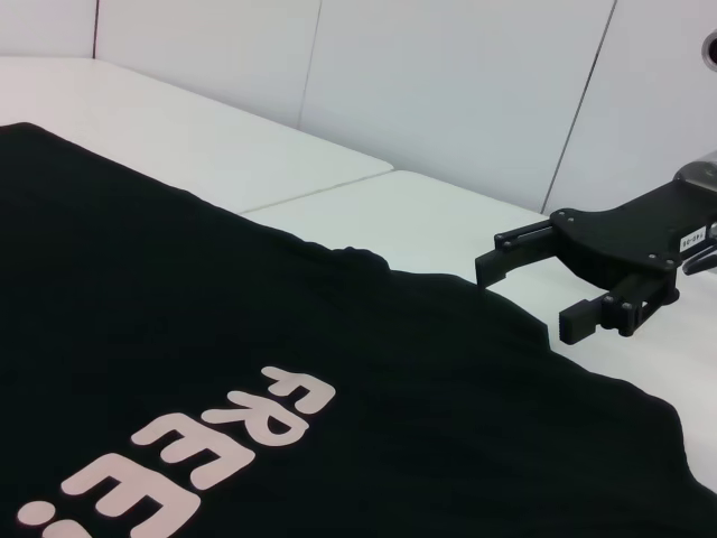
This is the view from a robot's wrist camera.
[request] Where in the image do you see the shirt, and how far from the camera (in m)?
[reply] <168, 336>, 0.41 m
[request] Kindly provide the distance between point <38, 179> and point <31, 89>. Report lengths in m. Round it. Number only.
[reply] 0.33
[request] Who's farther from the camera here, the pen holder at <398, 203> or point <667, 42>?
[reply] can't see any pen holder
